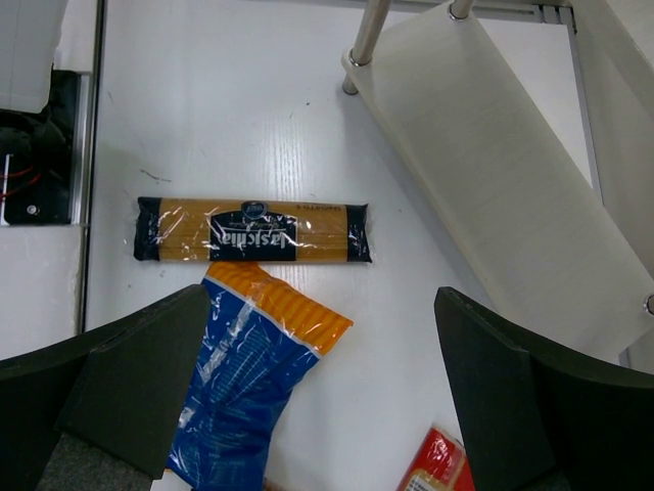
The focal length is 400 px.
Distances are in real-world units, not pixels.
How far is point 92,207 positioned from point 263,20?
13.65 inches

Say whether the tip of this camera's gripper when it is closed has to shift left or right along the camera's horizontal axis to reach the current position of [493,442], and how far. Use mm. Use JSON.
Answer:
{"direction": "right", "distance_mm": 43}

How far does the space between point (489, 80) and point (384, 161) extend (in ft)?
0.570

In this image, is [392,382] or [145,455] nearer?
[145,455]

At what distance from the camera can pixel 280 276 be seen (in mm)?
511

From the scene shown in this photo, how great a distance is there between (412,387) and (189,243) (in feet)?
1.084

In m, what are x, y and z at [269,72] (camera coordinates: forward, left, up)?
(0.559, 0.093, 0.238)

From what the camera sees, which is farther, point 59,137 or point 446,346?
point 59,137

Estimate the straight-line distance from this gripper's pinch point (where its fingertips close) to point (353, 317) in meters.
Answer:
0.377

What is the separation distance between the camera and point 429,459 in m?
0.485

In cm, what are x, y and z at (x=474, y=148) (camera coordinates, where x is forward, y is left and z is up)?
(50.9, -17.7, 11.9)

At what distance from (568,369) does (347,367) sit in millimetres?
453

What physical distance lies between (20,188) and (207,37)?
0.308m

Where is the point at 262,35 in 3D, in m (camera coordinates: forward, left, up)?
(0.567, 0.105, 0.295)

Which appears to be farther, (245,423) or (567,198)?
(567,198)

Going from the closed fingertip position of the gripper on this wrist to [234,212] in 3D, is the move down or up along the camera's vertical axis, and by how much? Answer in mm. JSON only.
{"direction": "up", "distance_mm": 56}

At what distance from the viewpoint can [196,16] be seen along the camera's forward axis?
557mm

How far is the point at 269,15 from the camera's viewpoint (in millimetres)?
574

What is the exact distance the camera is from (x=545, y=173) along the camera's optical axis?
0.520 meters

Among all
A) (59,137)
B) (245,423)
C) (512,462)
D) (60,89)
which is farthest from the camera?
(60,89)

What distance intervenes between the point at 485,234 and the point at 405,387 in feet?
0.713

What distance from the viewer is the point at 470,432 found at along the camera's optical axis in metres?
0.111

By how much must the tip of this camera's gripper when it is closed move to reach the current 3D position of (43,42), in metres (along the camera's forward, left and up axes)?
(0.158, 0.221, 0.174)

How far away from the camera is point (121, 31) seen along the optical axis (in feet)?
1.759

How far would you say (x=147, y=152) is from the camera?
0.513m

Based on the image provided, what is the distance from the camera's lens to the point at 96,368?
0.082 meters

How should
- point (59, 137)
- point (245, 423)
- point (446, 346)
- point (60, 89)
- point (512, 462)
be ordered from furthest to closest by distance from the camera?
point (60, 89) > point (59, 137) > point (245, 423) > point (446, 346) > point (512, 462)
